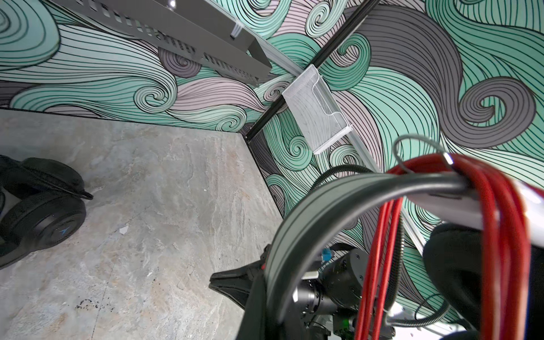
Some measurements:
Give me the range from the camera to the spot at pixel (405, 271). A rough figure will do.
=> approx. 0.65 meters
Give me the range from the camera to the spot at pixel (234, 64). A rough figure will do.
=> approx. 0.43 meters
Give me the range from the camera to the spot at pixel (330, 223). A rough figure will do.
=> approx. 0.06 meters
